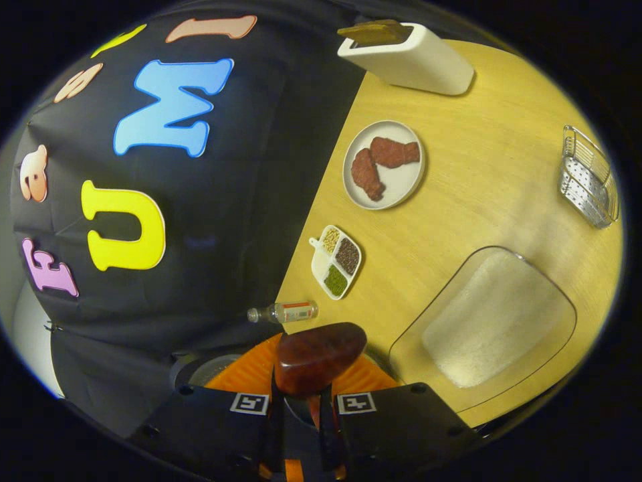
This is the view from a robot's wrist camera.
Q1. Compare the spot at 315,339 with the spot at 400,100: which one is closer to the camera?
A1. the spot at 315,339

Q2. Estimate the distance from the camera to the spot at 140,340.
A2. ~659 millimeters

Q3. Which is farther away in this picture, the spot at 298,363 or the spot at 267,248?
A3. the spot at 267,248

Q4. Range to the spot at 409,367?
A4. ~316 millimeters

Q5. Measure the spot at 298,363 to the spot at 140,340, straight line.
A5. ~1162 millimeters

Q6. Between the spot at 315,339 and the spot at 400,100, what's the distance?
A6. ~502 millimeters

